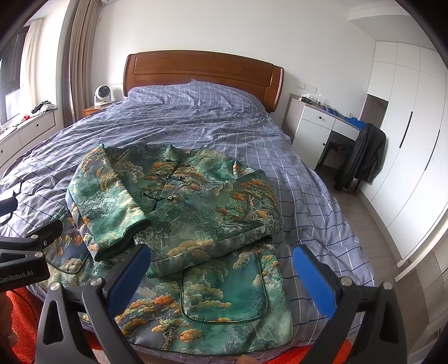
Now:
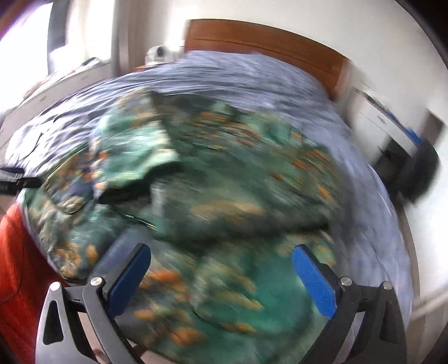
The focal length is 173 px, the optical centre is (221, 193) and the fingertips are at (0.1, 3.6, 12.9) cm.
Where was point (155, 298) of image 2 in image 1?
[161, 316]
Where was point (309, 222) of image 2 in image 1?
[252, 241]
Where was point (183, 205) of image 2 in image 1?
[161, 251]
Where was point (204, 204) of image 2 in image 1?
[174, 247]
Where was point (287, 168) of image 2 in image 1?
[230, 202]
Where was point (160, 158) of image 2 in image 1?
[131, 218]
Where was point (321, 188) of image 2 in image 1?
[259, 211]
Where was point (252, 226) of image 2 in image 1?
[209, 255]
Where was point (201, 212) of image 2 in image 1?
[174, 254]
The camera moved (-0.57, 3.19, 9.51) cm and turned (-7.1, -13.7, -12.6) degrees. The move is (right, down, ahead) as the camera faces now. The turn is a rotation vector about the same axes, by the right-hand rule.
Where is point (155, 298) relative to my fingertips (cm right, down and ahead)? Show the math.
In image 1: (161, 316)
Lens distortion: too large to triangulate
Estimated depth ≈ 14.5 cm
Right of the camera ≈ -6.8 cm
Down from the camera ≈ 10.8 cm
From the fingertips = (right, down, depth) - fingertips = (-6.8, 10.8, 14.5) - (0.1, 3.6, 12.9) = (-6.9, 7.2, 1.6) cm
Between the fingers? no
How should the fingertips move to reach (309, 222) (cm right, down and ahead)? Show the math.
In image 1: (252, 241)
Lens distortion: too large to triangulate
Estimated depth ≈ 23.1 cm
Right of the camera ≈ 13.2 cm
Down from the camera ≈ 4.2 cm
From the fingertips = (right, down, depth) - fingertips = (13.2, 4.2, 23.1) - (0.1, 3.6, 12.9) = (13.1, 0.6, 10.2) cm
Between the fingers? no
